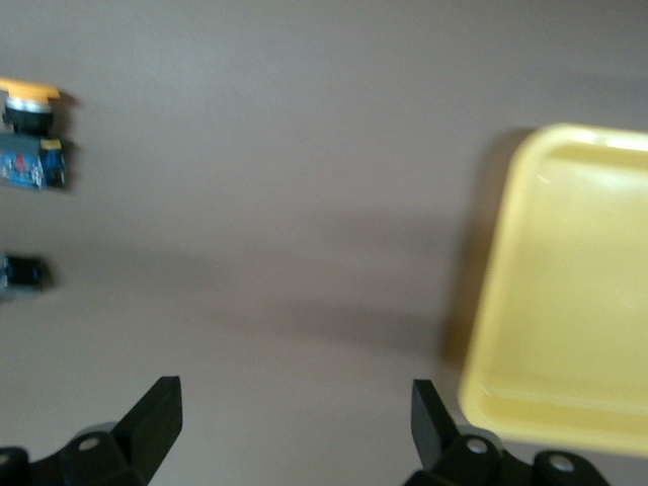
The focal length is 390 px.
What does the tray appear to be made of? It appears to be made of plastic.
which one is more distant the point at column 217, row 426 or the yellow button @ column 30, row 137 The point at column 217, row 426
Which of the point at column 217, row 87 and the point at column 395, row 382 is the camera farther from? The point at column 395, row 382
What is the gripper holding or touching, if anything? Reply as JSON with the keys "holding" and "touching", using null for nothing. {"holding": null, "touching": null}
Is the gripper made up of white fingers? No, the fingers are black.
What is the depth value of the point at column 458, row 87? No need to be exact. 30 centimeters
